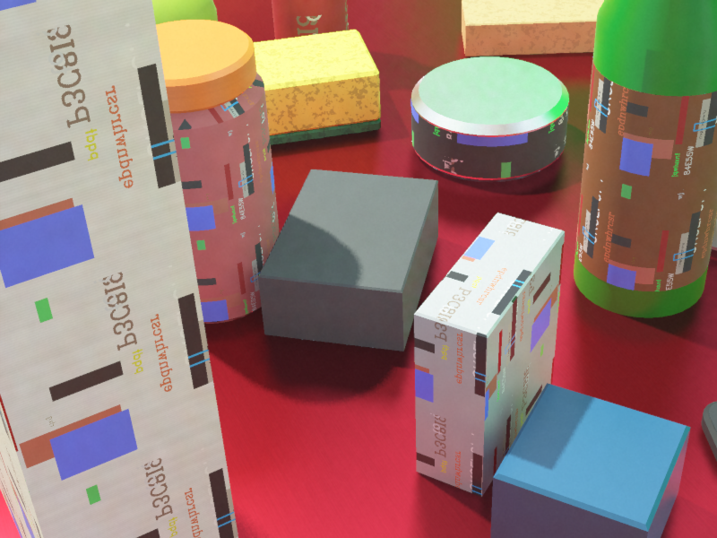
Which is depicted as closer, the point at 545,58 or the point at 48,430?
the point at 48,430

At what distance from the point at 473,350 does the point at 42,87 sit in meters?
0.201

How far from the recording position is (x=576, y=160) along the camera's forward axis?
0.613 metres

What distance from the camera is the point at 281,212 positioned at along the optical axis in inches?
23.03

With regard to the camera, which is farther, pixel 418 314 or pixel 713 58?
pixel 713 58

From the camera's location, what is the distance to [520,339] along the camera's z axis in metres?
0.412

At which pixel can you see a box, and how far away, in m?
[528,27], 0.705 m

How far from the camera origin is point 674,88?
1.434 feet

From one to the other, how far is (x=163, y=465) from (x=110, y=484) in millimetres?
14

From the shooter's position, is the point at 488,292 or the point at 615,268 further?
the point at 615,268

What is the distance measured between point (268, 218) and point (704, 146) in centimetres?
18.6

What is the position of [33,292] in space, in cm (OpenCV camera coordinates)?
(-7.1, 0.5, 24.7)

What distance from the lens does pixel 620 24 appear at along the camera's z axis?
0.438 meters

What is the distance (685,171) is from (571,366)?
0.309 feet

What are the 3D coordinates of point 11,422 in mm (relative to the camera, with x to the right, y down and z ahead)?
(-81, 36, 262)

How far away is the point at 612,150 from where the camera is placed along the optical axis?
46.6 centimetres

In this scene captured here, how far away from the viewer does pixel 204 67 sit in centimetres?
44.6

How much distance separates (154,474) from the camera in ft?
0.966
